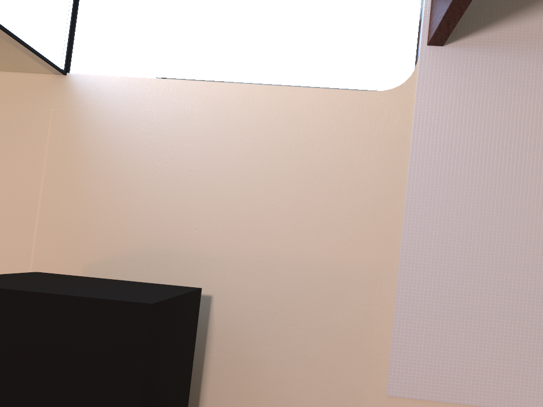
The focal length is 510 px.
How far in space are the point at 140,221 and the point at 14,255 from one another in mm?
781

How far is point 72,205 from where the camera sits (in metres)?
2.95

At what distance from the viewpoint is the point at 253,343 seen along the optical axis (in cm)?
280

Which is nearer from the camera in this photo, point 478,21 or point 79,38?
point 478,21

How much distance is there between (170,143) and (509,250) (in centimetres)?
196

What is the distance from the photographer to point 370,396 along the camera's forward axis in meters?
2.74

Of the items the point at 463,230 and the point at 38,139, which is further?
the point at 38,139

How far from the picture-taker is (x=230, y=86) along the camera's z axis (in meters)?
2.98

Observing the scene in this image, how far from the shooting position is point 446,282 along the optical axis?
9.00ft

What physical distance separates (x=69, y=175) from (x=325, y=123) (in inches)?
59.4

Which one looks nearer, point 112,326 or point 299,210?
point 112,326

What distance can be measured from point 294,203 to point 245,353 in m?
0.88

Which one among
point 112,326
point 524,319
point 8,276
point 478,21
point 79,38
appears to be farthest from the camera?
point 79,38

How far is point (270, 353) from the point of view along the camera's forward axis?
279cm

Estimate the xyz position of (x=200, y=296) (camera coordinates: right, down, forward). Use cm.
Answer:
(-35, 46, 251)

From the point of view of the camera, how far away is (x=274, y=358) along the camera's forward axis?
2791 mm

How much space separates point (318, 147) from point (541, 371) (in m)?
1.69

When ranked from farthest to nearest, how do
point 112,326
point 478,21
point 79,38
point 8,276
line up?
point 79,38 → point 478,21 → point 8,276 → point 112,326

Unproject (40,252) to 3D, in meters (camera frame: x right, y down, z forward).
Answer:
(-1.34, 0.28, 2.94)

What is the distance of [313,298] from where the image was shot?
2796 millimetres

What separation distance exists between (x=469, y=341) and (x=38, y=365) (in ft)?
6.94

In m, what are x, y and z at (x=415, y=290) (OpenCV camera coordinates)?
(0.78, 0.47, 2.75)

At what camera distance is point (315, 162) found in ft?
9.44
